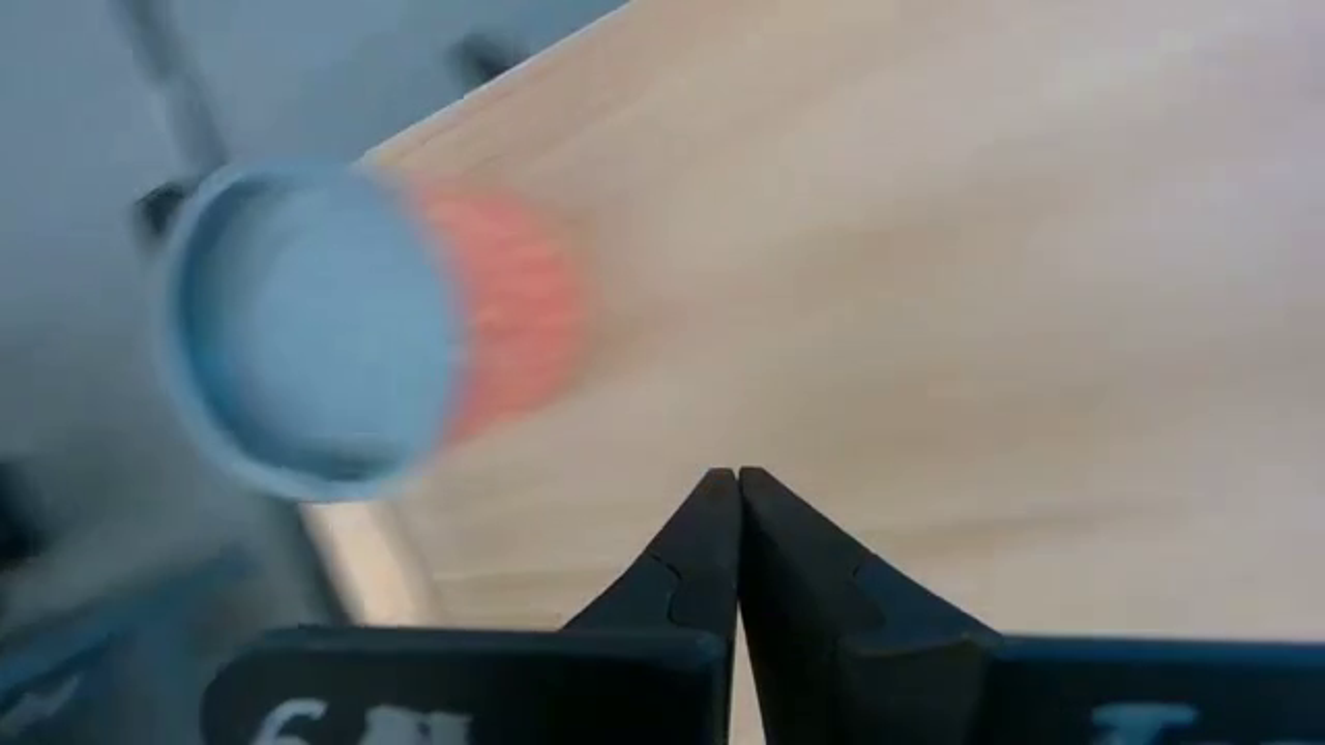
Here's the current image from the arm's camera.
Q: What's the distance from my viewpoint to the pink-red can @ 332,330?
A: 12.3 cm
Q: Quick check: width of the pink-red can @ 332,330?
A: 5.8 cm
